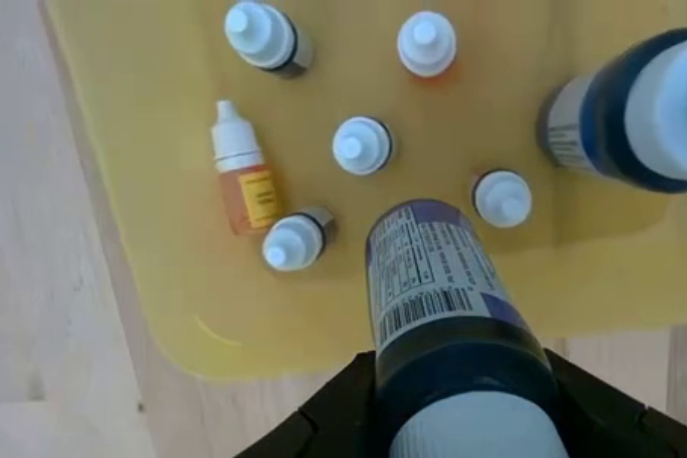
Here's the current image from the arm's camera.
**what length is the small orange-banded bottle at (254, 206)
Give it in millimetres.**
49

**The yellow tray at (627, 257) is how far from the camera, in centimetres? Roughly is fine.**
19

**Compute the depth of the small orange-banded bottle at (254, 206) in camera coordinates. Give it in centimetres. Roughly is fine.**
18

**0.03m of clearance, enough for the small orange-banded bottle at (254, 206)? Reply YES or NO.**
YES.

